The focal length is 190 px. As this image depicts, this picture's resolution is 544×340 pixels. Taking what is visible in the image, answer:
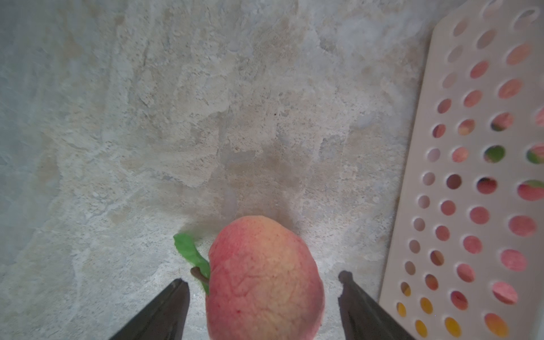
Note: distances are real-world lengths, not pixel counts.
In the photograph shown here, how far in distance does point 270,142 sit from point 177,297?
0.096 m

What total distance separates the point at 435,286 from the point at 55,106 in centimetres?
24.5

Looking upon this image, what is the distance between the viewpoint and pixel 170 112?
0.397 ft

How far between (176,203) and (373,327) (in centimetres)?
11.8

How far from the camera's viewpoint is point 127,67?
0.378 feet

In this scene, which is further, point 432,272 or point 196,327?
point 196,327

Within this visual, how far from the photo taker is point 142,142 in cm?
12.1

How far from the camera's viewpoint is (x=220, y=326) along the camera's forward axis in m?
0.077

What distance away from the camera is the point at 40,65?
0.359 feet

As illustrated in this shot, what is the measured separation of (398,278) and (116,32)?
0.237 m

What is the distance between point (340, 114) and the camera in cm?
13.5

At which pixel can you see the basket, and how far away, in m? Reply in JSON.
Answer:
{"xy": [426, 147], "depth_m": 0.126}

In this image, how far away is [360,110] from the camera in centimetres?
13.6

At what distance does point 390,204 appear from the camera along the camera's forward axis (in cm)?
14.7

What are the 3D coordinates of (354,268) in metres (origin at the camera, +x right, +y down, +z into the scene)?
(0.069, 0.067, 0.148)

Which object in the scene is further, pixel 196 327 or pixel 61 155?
pixel 196 327

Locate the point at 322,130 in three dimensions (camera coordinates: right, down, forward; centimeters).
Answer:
(4.0, -3.0, 13.4)
